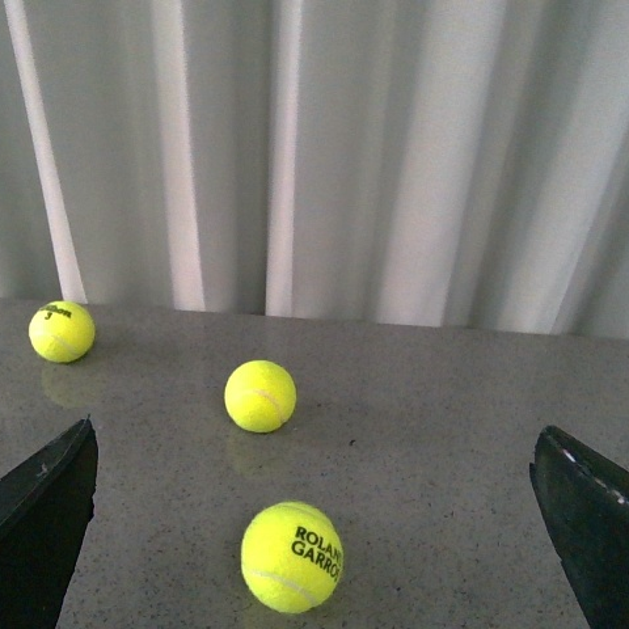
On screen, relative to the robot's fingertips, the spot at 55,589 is lower.
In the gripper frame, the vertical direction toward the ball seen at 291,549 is down.
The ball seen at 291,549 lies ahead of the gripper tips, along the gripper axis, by 130 millimetres.
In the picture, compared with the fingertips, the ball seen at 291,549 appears lower.
